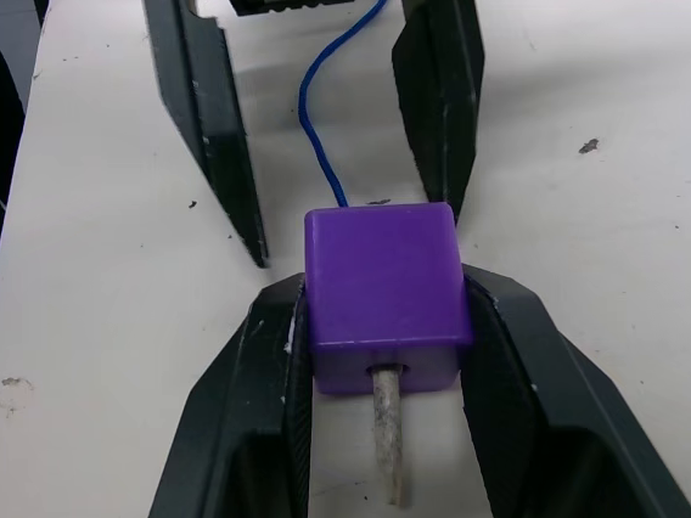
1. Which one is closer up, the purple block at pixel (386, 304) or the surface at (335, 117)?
the purple block at pixel (386, 304)
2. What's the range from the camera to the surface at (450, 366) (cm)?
about 9 centimetres
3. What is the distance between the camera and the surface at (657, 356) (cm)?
about 10 centimetres
